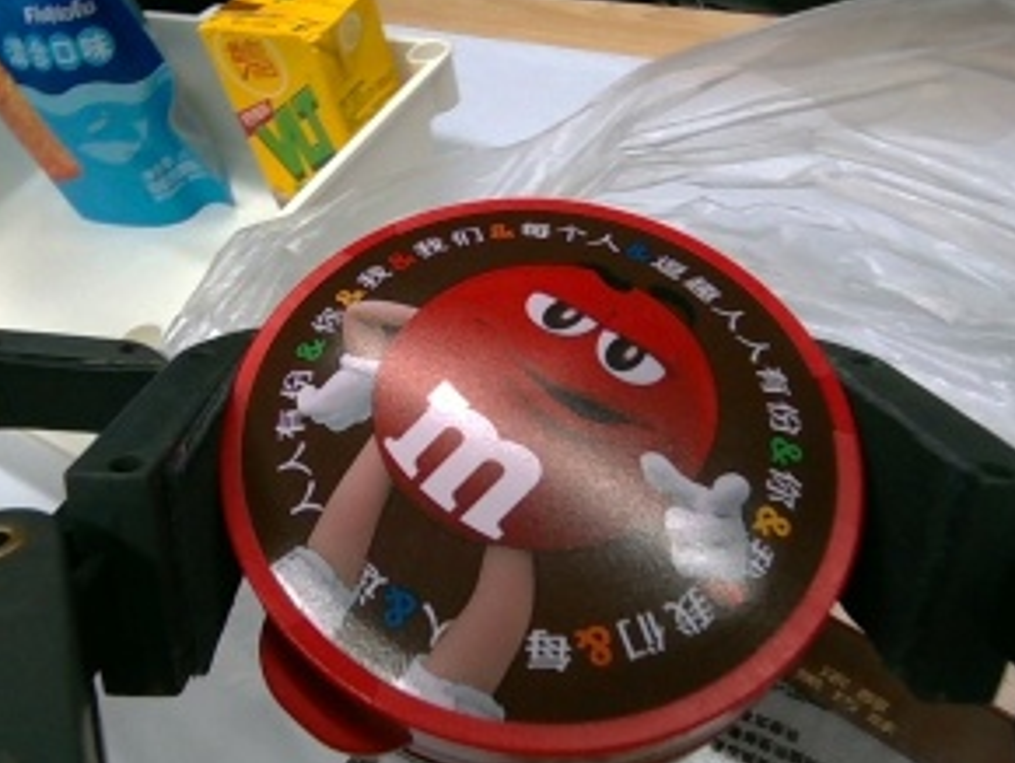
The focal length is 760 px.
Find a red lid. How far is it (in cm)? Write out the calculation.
Position in the image: (544, 474)
Opposite edges: (225, 483), (859, 483)
Span in pixels = 859 - 225 = 634 px
Physical span ≈ 6.6 cm
Depth = focal length · physical span / span in pixels = 760 · 6.6 / 634 = 7.9 cm
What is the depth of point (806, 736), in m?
0.199
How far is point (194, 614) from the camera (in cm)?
7.6
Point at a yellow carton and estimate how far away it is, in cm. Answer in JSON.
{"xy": [292, 36], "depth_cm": 28.7}
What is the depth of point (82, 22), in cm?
32.7
